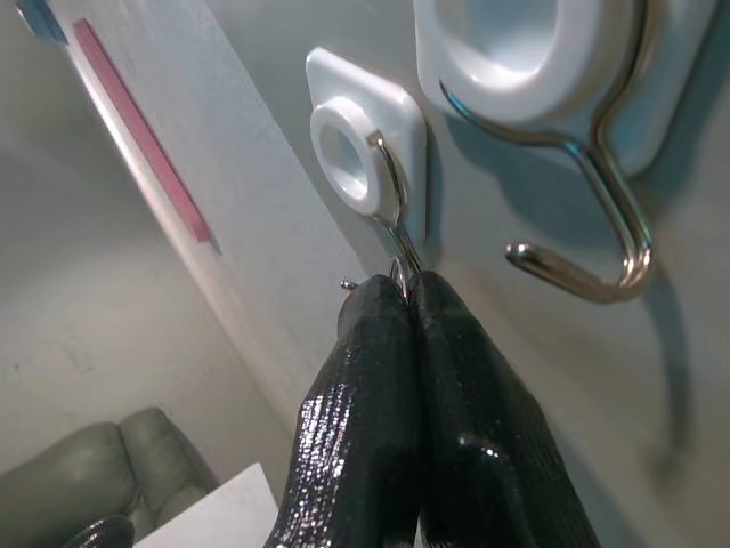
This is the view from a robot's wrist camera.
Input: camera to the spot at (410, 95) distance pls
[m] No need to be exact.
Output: Maybe 0.10 m.
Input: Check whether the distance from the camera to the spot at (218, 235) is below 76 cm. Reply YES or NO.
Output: YES
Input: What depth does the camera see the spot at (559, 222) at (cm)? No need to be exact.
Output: Close to 8 cm.
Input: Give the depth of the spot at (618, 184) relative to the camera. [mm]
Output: I'd estimate 62 mm.
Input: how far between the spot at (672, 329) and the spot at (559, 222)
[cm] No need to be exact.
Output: Estimated: 2 cm.
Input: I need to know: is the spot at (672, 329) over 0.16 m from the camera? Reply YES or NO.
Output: NO
